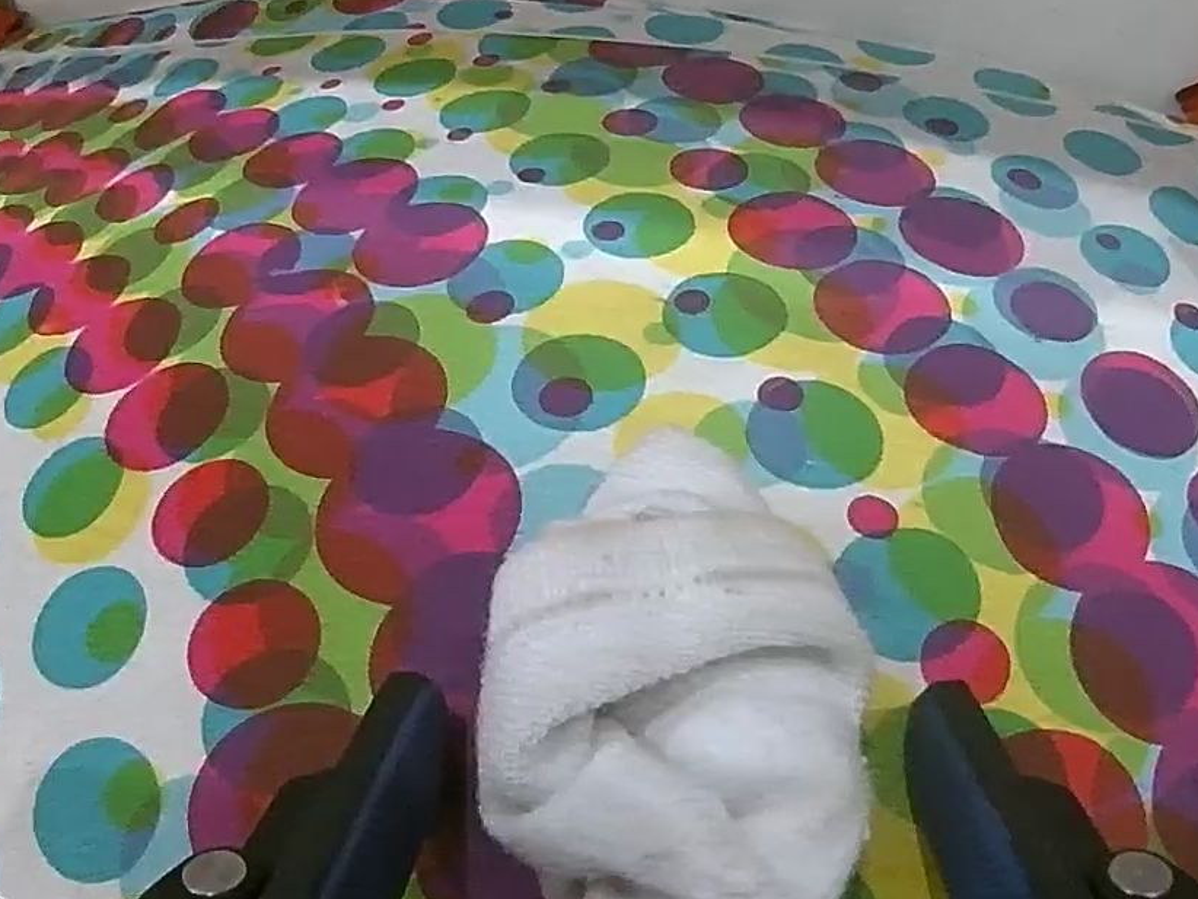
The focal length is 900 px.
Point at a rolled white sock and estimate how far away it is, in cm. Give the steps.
Location: (675, 720)
Endpoints: (524, 865), (841, 592)
Apparent size = √((841 - 524)² + (865 - 592)²) = 418 px
Real size ≈ 4.6 cm
Distance from the camera = focal length · real size / apparent size = 900 · 4.6 / 418 = 9.9 cm
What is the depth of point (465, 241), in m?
0.192
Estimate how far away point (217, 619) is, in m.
0.133
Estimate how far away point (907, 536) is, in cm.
14.5
